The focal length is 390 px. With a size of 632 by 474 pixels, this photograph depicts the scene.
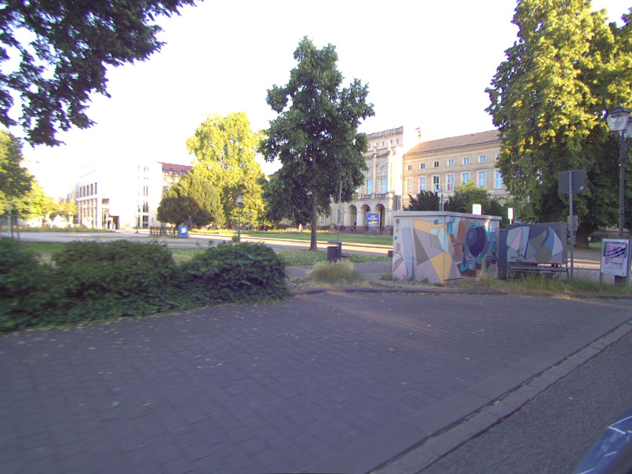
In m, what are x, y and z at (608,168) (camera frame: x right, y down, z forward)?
(23.11, -5.23, 31.56)

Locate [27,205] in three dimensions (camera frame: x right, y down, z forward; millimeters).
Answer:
(-53728, -5697, 71478)

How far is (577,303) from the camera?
26.5 ft

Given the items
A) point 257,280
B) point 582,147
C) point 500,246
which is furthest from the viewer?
point 582,147

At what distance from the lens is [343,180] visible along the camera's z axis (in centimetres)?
1825

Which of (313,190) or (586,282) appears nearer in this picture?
(586,282)

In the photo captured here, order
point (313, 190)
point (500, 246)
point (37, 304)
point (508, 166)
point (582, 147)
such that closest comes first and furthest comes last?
point (37, 304) → point (500, 246) → point (313, 190) → point (582, 147) → point (508, 166)

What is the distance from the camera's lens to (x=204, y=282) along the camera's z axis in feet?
22.0

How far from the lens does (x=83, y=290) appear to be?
5590mm

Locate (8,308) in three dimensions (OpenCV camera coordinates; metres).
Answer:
(-3.84, 0.86, 4.80)

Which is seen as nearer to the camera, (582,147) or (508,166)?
(582,147)

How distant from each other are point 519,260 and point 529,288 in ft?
5.04

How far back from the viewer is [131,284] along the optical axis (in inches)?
232

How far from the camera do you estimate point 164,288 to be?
20.7 feet

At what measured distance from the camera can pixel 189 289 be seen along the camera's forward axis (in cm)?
666

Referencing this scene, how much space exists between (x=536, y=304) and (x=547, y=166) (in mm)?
28440

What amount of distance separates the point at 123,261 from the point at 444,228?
6.95 metres

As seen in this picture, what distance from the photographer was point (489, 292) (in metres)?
8.74

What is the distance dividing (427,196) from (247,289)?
35953mm

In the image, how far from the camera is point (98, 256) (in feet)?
20.5

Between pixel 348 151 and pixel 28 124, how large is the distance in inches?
442

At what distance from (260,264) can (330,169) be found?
1106cm

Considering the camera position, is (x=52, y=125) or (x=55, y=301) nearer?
(x=55, y=301)
